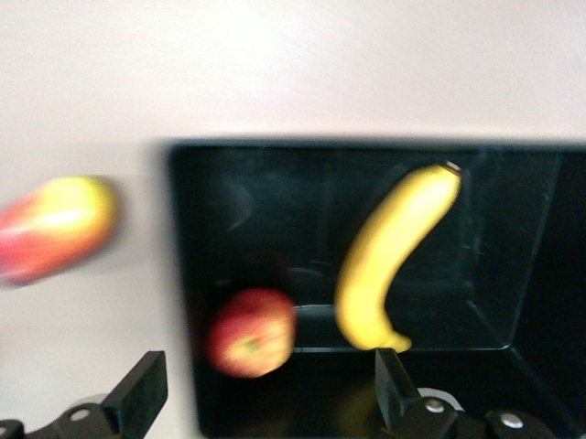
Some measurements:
Which one is deeper in the image, the spot at (512, 293) or the apple @ (251, 332)?
the spot at (512, 293)
Given the spot at (569, 411) and the spot at (25, 18), return the one closer to the camera.
the spot at (25, 18)
depth of the box @ (513, 229)
[centimeters]
32.9 cm
what depth is the spot at (371, 419) at
[centimeters]
30.4 cm
Between the spot at (535, 391) and the spot at (104, 426), which is nearer the lens?
the spot at (104, 426)
Report the depth value at the spot at (162, 334). [centimeters]
36.4 cm
